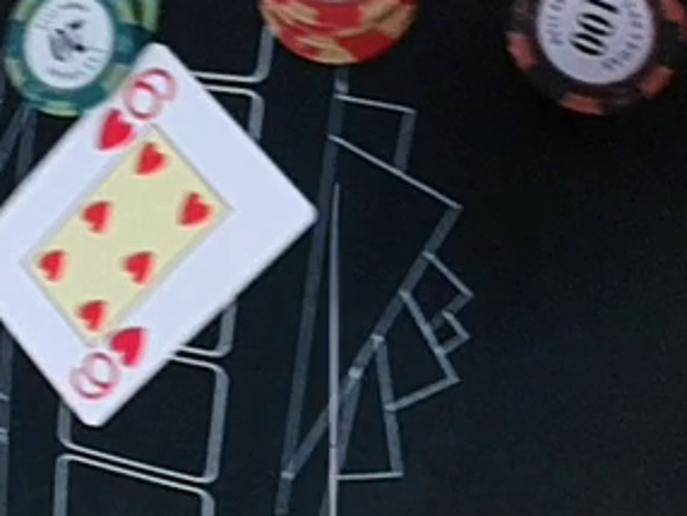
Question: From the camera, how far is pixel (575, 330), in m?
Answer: 0.194

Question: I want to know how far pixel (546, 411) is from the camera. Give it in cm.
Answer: 19.6

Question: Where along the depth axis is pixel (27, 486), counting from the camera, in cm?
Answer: 22.5

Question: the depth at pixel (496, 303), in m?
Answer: 0.197

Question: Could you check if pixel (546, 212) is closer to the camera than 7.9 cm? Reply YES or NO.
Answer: NO

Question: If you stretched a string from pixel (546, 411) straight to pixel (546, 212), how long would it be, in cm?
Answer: 4.9

